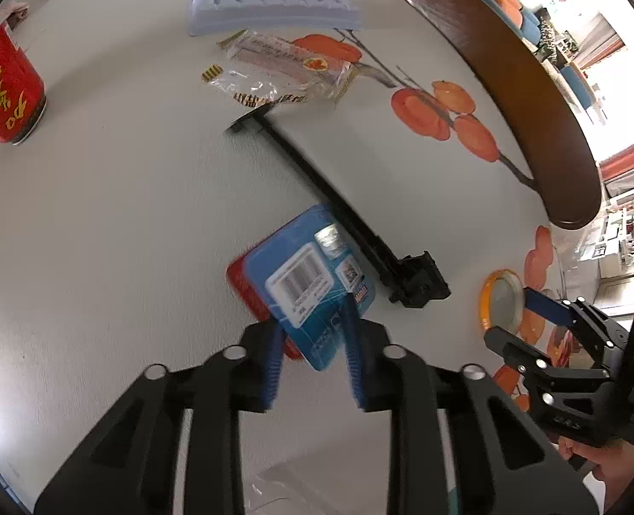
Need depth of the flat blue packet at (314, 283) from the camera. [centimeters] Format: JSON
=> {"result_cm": 11.6}
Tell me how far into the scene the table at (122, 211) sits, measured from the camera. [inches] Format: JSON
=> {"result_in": 4.6}
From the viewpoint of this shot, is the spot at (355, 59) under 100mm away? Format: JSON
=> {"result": false}
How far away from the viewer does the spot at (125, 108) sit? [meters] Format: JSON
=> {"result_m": 0.122}
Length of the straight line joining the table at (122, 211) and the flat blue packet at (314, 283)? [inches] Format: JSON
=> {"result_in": 4.5}
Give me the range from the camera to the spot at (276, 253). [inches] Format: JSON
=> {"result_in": 4.3}
